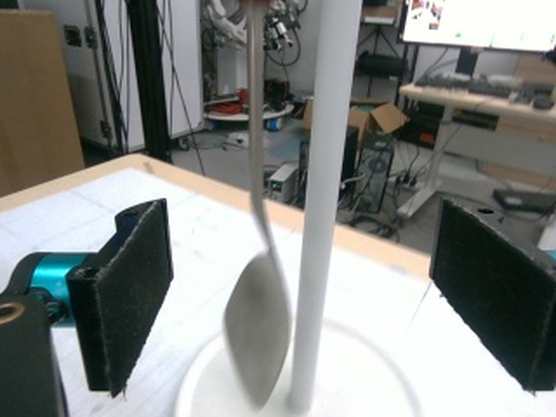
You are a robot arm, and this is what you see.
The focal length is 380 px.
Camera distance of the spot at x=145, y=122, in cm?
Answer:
157.9cm
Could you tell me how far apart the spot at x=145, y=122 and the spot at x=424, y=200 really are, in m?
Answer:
1.448m
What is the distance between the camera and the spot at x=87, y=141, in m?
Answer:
2.477m
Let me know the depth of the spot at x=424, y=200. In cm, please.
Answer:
202.5cm
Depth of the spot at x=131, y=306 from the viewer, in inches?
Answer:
3.0in
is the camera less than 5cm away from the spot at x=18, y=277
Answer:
No
